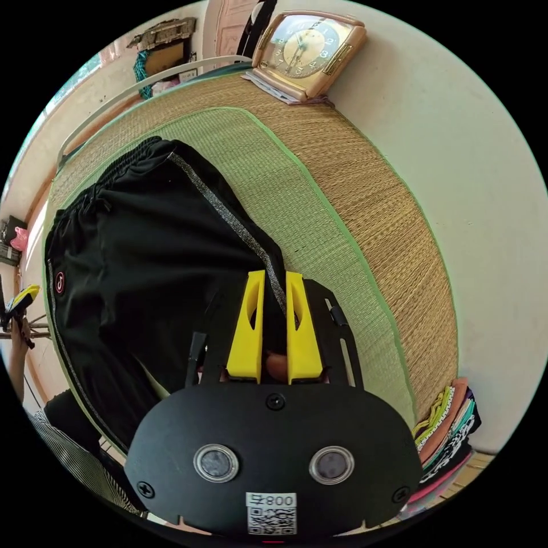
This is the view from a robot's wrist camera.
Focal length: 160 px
The surface at [262, 177] has a depth from the camera of 0.186m.
Going straight from the surface at [262, 177] to the surface at [377, 390] covers 0.349m.
From the lens, the surface at [221, 140] is about 0.184m away.
Measured from the camera, the surface at [319, 169] is 0.203m away.
The surface at [355, 205] sits 0.206m from the camera.
From the camera's viewpoint, the farther of the surface at [392, 213] and the surface at [377, 390] is the surface at [392, 213].
A straight line from the surface at [355, 205] to the surface at [221, 140] would be 0.231m long.
Taking depth into account, the surface at [278, 136] and the surface at [319, 169] are 0.091m apart.
